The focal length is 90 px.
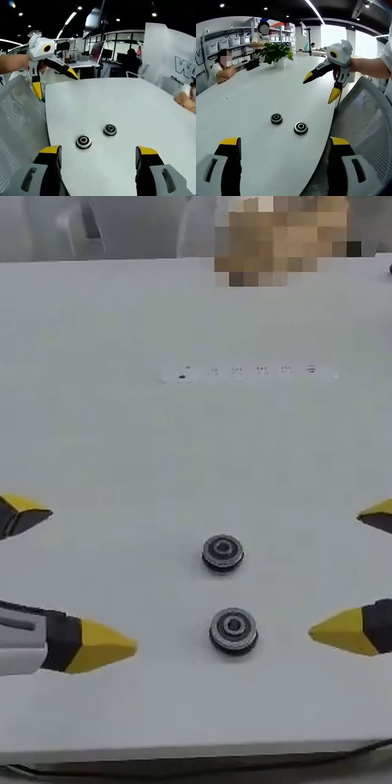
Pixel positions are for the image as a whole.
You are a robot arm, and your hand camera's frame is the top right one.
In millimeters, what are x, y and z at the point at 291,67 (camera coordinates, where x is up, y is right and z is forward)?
(330, -26, 897)

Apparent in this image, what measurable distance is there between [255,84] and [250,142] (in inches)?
17.83

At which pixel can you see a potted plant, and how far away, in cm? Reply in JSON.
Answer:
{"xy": [275, 51], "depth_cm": 75.7}

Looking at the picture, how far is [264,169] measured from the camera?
15.9 cm

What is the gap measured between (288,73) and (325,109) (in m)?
0.50

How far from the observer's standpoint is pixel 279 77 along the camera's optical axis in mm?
659

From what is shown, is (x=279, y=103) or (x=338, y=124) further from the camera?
(x=279, y=103)

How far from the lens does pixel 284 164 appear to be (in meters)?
0.18

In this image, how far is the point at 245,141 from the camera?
224 mm

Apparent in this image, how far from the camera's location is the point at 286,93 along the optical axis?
45.9 centimetres

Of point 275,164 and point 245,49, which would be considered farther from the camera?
point 245,49

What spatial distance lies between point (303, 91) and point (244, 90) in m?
0.38

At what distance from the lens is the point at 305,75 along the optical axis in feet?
2.27

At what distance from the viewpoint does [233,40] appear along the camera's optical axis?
4.512 ft

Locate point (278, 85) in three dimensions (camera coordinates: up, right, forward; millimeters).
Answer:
(77, -97, 541)

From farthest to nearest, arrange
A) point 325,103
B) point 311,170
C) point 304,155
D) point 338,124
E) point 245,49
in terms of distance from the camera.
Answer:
point 245,49 → point 325,103 → point 338,124 → point 304,155 → point 311,170

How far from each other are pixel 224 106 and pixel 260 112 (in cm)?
25.4

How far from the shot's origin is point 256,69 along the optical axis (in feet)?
3.04
